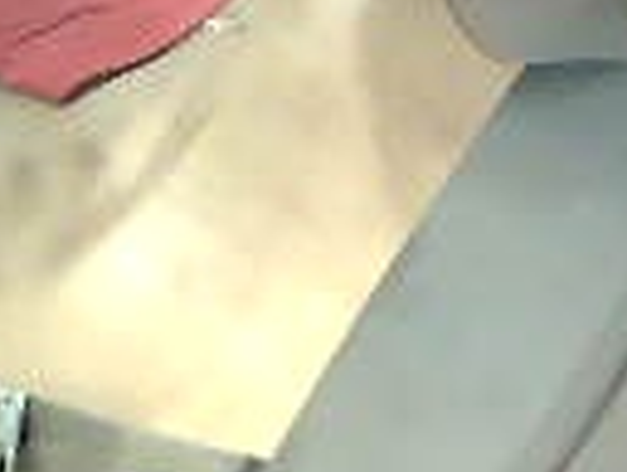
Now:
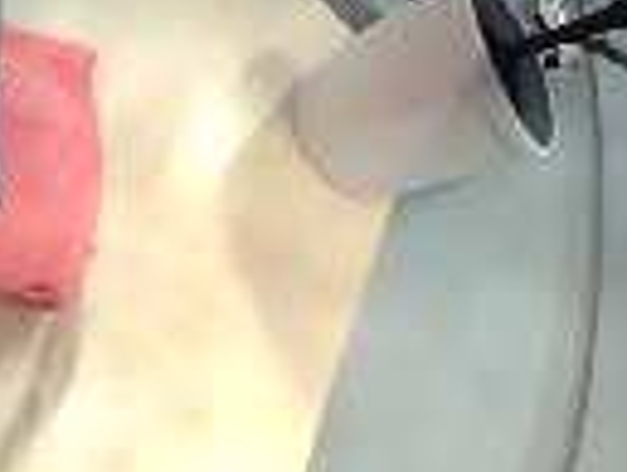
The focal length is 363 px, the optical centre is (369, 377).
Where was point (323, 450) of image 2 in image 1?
[381, 310]
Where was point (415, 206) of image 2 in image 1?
[535, 87]
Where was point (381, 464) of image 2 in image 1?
[433, 335]
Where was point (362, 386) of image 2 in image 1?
[435, 258]
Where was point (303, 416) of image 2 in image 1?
[387, 234]
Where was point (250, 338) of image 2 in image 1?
[359, 144]
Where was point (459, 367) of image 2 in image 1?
[536, 263]
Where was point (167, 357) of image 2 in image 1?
[281, 138]
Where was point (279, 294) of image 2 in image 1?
[395, 113]
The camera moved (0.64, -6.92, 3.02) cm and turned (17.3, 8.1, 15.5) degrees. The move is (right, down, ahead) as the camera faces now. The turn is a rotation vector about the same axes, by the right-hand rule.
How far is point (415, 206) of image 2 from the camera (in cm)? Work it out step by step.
In image 1: (535, 87)
Lens distortion: too large to triangulate
Depth ≈ 109.8 cm
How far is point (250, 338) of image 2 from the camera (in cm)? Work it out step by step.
In image 1: (359, 144)
Lens distortion: too large to triangulate
Depth ≈ 32.4 cm
